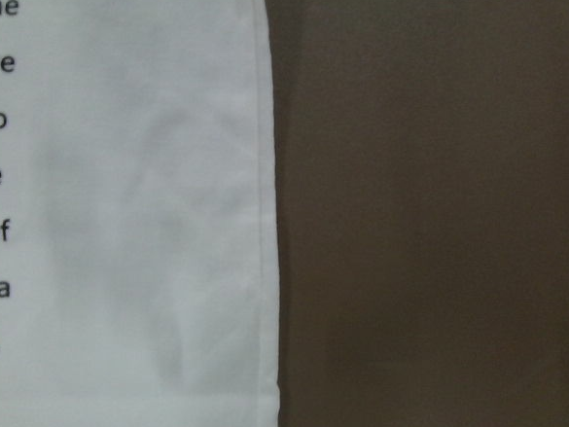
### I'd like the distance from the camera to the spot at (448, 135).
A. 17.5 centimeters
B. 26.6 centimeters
A. 17.5 centimeters

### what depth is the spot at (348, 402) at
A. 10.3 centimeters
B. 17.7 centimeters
B. 17.7 centimeters

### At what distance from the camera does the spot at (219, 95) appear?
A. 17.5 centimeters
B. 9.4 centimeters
A. 17.5 centimeters

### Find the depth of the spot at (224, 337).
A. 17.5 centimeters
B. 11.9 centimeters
A. 17.5 centimeters

